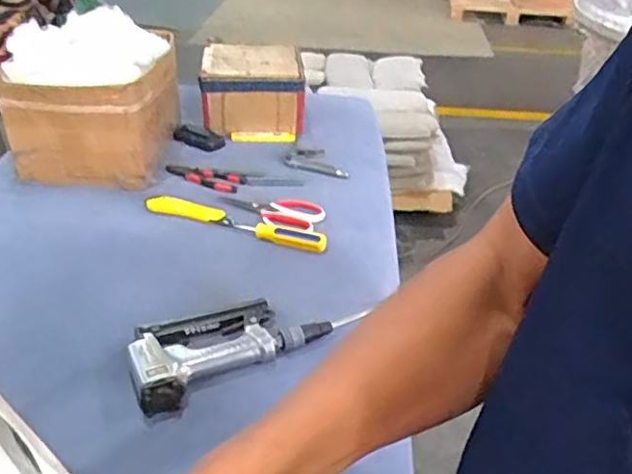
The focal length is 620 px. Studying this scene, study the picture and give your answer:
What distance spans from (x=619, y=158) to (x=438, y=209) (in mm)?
2192

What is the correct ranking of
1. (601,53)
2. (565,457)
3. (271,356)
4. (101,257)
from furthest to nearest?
(601,53)
(101,257)
(271,356)
(565,457)

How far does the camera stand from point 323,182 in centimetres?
116.9

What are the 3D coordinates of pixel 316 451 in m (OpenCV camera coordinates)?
(0.000, 0.113, 0.324)

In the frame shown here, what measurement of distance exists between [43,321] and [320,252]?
420 mm

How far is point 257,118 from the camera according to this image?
1.28 metres

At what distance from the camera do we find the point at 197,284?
959 mm

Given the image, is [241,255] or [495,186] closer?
[241,255]

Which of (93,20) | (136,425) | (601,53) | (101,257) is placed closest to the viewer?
(136,425)

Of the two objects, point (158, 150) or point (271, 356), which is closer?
point (271, 356)

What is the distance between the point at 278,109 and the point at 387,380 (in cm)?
100.7

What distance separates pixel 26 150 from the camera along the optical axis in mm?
1089

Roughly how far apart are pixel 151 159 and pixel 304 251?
13.86 inches

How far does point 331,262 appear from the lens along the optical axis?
1.03m

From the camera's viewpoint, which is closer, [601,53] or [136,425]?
[136,425]

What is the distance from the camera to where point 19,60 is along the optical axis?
108.6cm

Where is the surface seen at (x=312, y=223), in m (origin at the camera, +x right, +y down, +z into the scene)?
(-0.006, -0.022, 1.048)

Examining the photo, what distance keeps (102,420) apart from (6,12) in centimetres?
180.3

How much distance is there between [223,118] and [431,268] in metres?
0.96

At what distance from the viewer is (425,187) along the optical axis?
7.919 ft

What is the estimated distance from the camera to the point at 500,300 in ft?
1.22

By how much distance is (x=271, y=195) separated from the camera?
112.3cm

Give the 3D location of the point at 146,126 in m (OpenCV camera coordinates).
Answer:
(-0.296, -0.193, 1.085)
